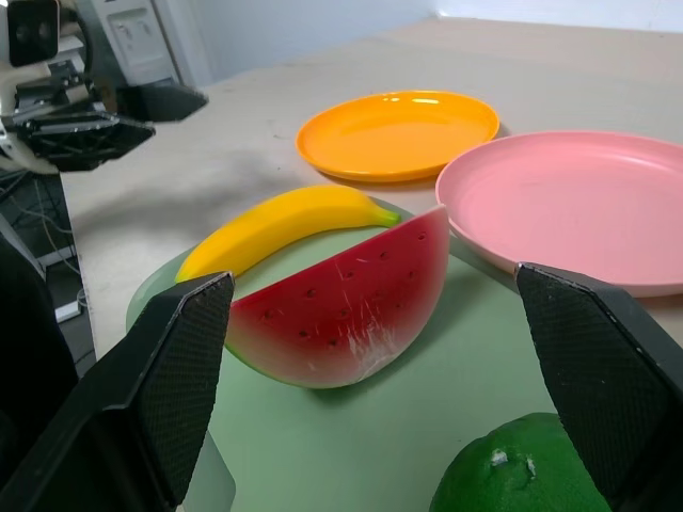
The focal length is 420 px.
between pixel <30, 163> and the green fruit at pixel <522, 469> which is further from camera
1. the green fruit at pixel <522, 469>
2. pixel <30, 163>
2. pixel <30, 163>
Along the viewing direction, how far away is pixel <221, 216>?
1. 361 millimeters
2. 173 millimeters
1. 361 millimeters
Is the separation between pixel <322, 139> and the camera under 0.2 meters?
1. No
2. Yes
1. No
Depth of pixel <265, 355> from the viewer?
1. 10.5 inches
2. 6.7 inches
2. 6.7 inches
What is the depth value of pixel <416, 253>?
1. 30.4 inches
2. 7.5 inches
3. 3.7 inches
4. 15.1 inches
2. 7.5 inches
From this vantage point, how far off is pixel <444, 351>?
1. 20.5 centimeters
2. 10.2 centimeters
1. 20.5 centimeters
